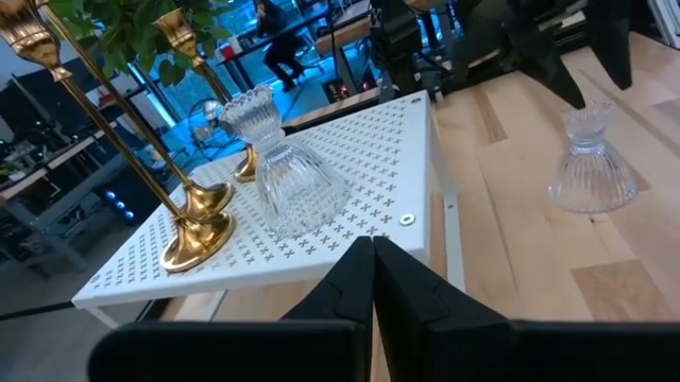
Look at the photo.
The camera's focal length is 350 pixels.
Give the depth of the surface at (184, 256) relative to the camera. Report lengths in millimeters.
281 mm or so.
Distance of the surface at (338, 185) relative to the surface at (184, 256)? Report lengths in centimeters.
It's about 14.1 cm.
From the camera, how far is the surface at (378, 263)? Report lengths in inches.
3.4 in or so.
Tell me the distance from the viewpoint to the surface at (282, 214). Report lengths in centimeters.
24.9 cm from the camera.
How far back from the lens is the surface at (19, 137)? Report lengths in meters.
That's 3.321 m.
